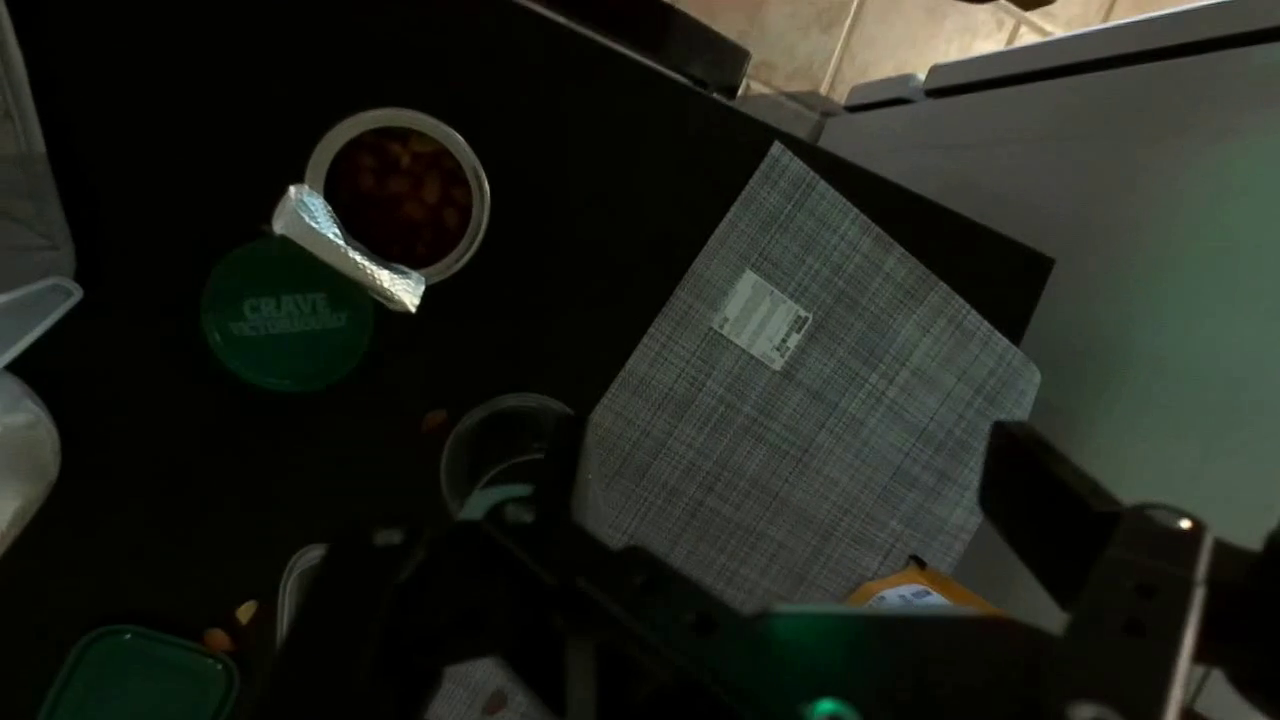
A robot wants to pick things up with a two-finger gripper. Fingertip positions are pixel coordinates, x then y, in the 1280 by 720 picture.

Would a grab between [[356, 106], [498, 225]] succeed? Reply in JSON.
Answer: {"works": true}

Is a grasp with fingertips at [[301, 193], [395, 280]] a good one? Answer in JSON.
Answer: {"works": false, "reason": "too_narrow"}

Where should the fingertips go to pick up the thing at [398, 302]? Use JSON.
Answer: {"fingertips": [[283, 187], [440, 298]]}

